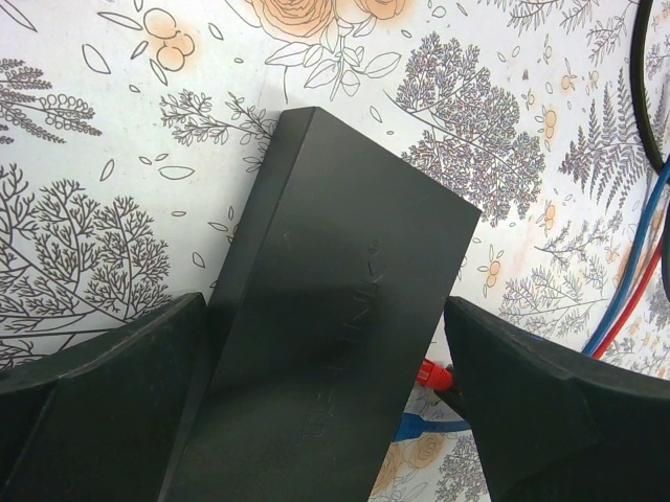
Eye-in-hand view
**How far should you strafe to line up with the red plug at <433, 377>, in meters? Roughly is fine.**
Right: 0.06 m.

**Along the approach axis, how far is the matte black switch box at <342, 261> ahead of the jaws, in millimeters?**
14 mm.

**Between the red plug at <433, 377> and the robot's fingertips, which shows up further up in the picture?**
The robot's fingertips.

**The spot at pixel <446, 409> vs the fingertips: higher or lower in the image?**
Lower.

